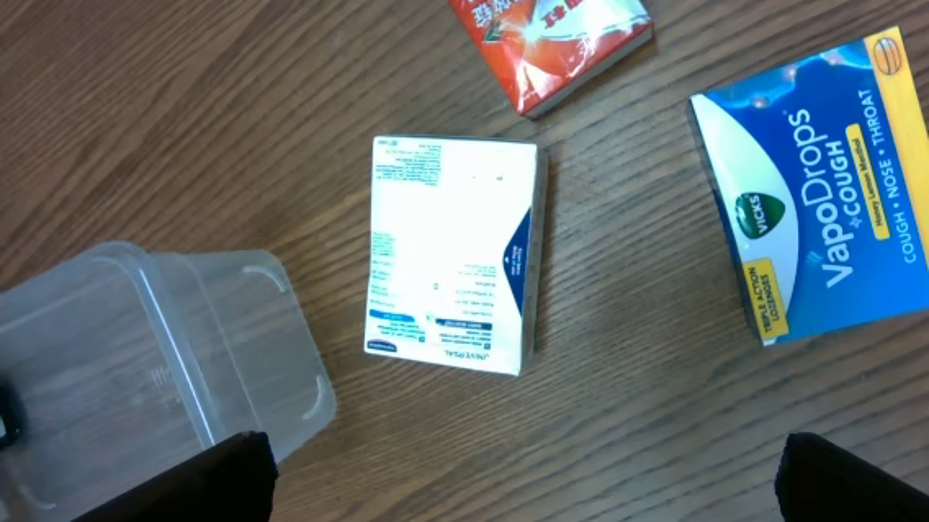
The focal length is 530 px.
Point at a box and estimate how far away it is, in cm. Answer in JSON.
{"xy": [834, 210], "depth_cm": 21.5}
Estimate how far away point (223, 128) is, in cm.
31.7
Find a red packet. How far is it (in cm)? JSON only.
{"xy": [553, 25], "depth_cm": 23.3}
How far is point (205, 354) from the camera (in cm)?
23.2
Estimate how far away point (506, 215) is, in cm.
24.4
